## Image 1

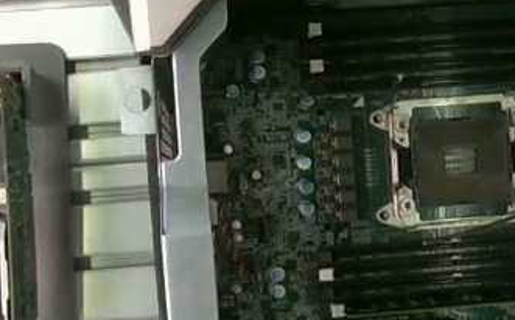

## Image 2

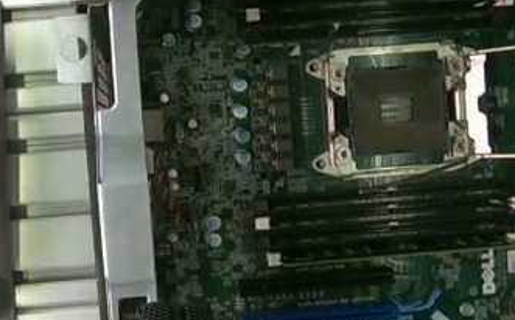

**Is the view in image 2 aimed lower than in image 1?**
yes

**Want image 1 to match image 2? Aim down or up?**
down

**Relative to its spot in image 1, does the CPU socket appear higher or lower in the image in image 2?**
higher

